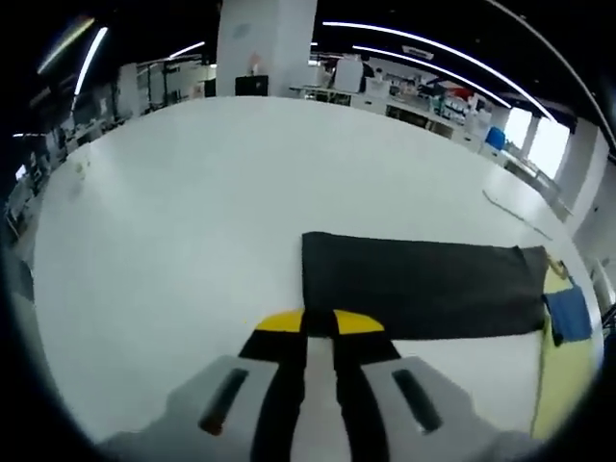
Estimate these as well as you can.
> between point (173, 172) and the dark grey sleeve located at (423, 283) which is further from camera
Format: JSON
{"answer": "point (173, 172)"}
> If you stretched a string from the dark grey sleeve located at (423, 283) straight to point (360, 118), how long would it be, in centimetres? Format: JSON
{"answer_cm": 67.5}
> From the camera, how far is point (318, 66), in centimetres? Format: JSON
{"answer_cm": 174.2}
